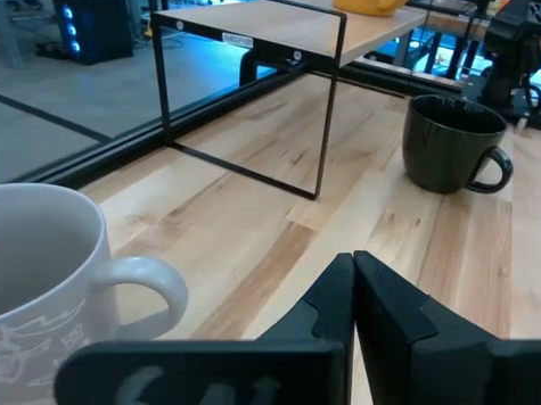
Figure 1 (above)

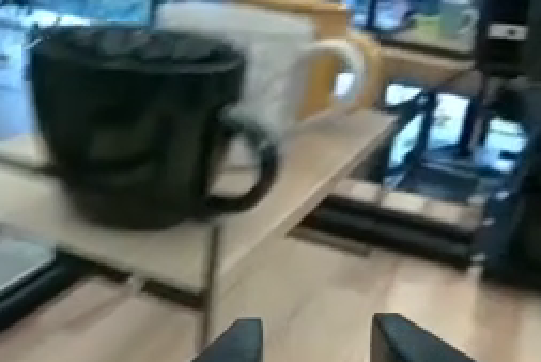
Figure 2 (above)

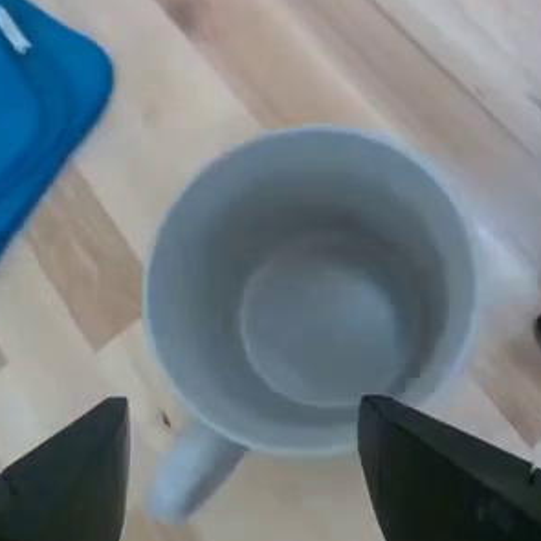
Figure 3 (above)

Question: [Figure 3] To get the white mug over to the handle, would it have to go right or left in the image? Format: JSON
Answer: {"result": "left"}

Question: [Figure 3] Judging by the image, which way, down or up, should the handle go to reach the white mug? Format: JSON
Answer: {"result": "up"}

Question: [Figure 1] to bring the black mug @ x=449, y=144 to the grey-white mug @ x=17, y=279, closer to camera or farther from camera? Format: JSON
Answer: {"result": "closer"}

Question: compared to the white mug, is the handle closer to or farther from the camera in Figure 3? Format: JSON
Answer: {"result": "closer"}

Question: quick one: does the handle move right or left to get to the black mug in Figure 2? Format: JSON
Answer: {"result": "left"}

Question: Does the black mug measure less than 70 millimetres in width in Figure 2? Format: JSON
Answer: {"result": false}

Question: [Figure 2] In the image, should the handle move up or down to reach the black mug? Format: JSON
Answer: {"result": "up"}

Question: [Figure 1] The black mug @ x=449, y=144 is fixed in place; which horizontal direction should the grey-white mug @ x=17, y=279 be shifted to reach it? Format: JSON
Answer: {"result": "right"}

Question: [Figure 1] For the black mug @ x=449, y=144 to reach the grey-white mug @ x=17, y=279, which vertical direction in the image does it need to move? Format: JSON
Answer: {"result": "down"}

